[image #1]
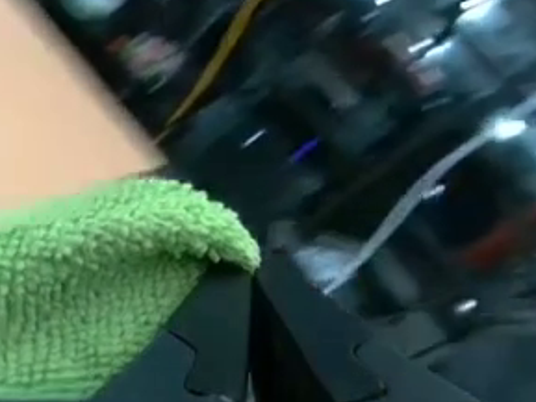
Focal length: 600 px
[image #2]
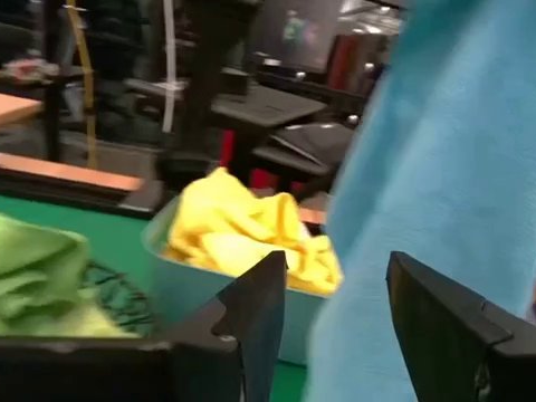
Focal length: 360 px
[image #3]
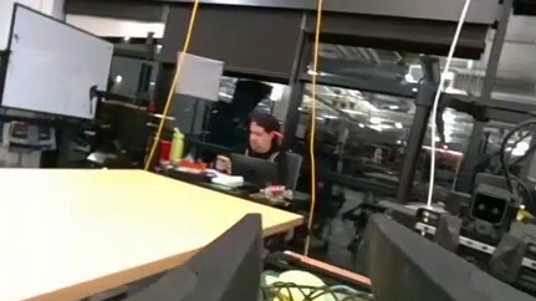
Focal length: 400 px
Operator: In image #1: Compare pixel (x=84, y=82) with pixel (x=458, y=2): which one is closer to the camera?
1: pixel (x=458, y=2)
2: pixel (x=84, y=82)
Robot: 2: pixel (x=84, y=82)
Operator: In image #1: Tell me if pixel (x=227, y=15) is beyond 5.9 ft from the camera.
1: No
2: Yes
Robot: 2: Yes
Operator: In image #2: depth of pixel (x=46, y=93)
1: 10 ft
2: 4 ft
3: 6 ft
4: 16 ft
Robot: 3: 6 ft
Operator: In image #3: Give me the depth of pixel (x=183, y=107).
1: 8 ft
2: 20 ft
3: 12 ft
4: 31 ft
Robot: 3: 12 ft
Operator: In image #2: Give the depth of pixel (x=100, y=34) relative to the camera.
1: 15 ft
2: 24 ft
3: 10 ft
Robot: 3: 10 ft
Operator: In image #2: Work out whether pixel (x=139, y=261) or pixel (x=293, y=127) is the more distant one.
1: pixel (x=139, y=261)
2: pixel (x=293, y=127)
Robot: 2: pixel (x=293, y=127)
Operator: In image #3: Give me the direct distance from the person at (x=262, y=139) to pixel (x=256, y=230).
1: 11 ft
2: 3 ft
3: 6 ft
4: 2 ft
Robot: 1: 11 ft
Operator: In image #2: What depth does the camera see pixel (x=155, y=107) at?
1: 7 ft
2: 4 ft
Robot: 2: 4 ft
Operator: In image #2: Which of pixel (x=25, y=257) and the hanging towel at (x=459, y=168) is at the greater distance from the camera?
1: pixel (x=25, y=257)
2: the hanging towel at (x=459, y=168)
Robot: 1: pixel (x=25, y=257)
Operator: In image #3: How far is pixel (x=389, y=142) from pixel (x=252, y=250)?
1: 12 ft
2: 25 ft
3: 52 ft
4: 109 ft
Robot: 1: 12 ft
